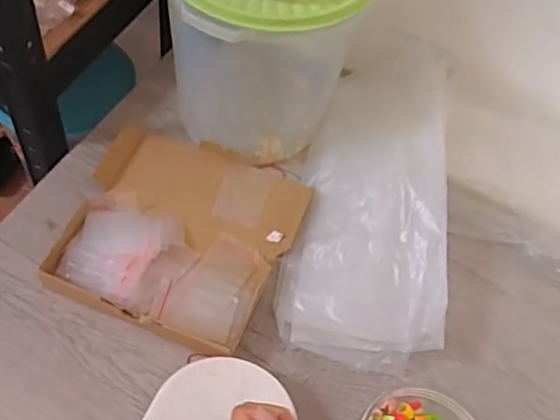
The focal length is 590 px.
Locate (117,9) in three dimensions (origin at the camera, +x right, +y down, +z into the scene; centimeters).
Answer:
(-19.1, -22.7, 71.4)

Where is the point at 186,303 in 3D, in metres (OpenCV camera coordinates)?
(-0.092, 0.092, 0.569)

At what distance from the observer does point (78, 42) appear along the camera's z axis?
0.667 meters

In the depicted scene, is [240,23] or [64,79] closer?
[240,23]

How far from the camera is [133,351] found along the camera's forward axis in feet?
1.754

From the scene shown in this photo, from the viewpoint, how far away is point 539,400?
1.852 feet

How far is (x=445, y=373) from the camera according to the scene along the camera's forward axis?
0.566 meters

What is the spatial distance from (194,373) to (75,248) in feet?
0.605

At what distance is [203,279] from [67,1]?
0.343 m

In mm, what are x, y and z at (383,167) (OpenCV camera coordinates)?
(104, -40, 650)

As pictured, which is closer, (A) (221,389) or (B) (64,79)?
(A) (221,389)

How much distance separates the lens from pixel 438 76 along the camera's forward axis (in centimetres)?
69.3

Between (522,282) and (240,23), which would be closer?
(240,23)

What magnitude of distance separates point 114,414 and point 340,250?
0.274 metres

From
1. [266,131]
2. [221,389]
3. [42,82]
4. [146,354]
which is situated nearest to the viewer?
[221,389]

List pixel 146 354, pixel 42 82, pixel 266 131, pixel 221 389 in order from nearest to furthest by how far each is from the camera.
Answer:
pixel 221 389
pixel 146 354
pixel 42 82
pixel 266 131

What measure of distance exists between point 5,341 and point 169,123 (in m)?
0.327

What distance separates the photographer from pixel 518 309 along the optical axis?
63.0cm

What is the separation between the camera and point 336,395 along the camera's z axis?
0.534 m

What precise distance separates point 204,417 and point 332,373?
14.0 cm

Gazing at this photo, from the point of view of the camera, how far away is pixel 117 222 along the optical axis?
0.601 metres

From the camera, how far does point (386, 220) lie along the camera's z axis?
1.995ft

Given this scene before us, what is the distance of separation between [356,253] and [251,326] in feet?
0.424
